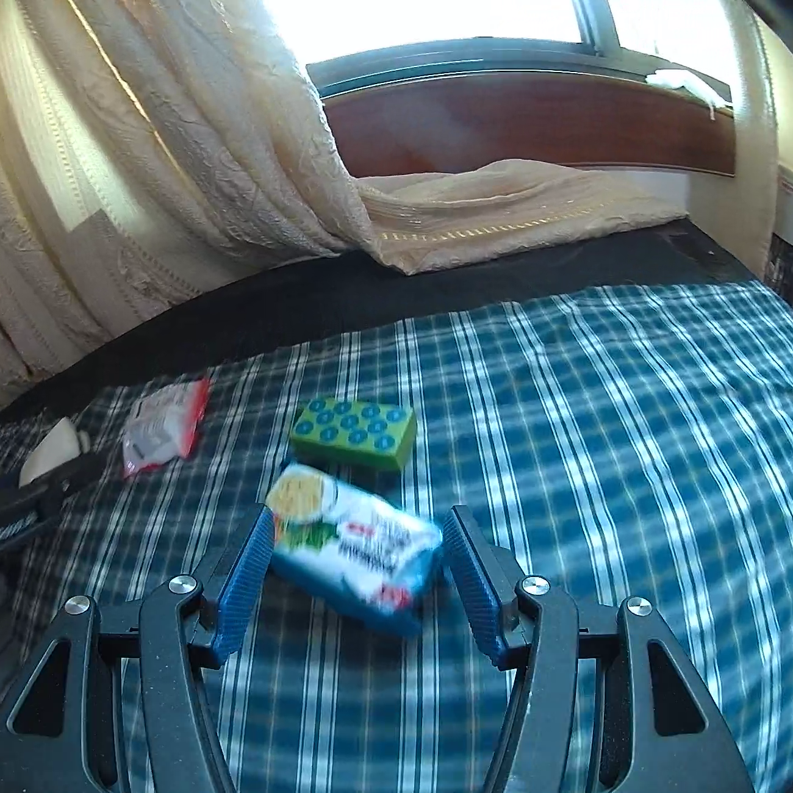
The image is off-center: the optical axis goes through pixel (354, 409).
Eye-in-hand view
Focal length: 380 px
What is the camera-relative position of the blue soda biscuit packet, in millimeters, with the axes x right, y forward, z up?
-3, 133, -49
